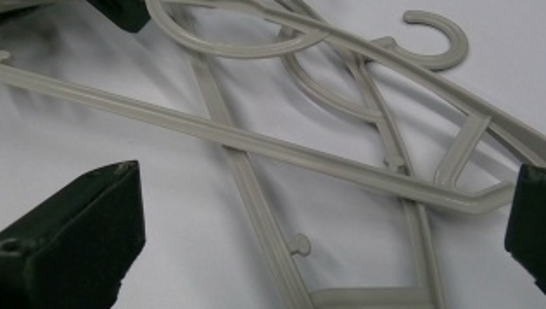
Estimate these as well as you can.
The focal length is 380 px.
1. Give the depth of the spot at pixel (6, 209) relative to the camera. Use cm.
21.6 centimetres or so.
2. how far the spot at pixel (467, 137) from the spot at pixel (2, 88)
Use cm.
Roughly 31.6 centimetres in a straight line.
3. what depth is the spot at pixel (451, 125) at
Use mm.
The camera is 221 millimetres from the spot at pixel (451, 125).
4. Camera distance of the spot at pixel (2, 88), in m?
Close to 0.275 metres.
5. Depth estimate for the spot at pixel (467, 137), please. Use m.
Roughly 0.210 metres.
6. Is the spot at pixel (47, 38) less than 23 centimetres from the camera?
no
